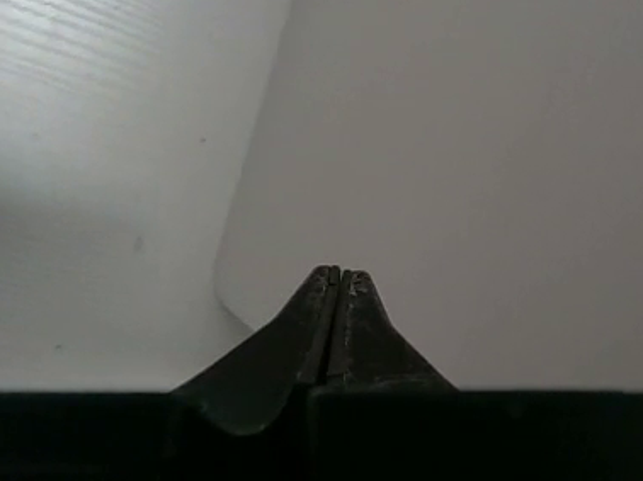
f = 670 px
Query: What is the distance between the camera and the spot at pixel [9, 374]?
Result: 11.0in.
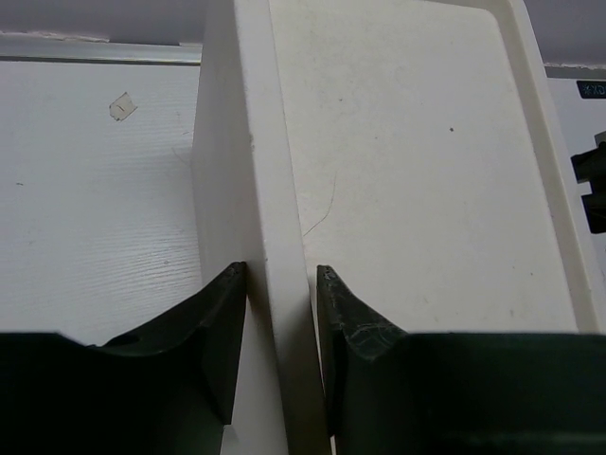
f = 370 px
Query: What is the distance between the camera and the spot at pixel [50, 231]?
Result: 13.7in.
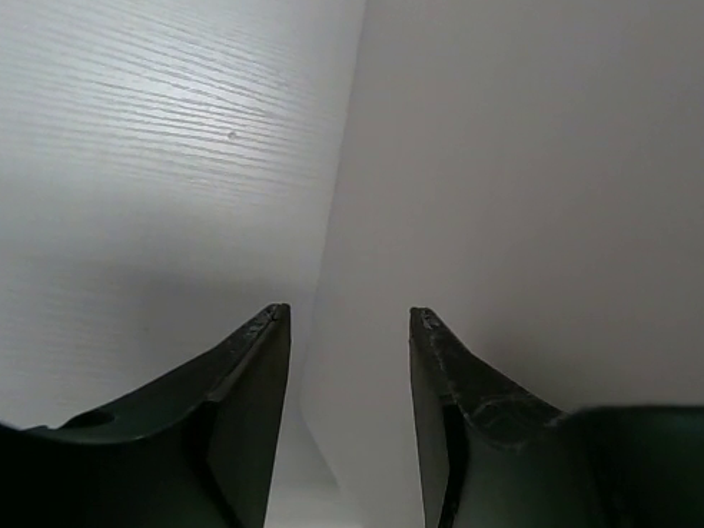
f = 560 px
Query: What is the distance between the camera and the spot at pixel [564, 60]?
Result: 5.0in.
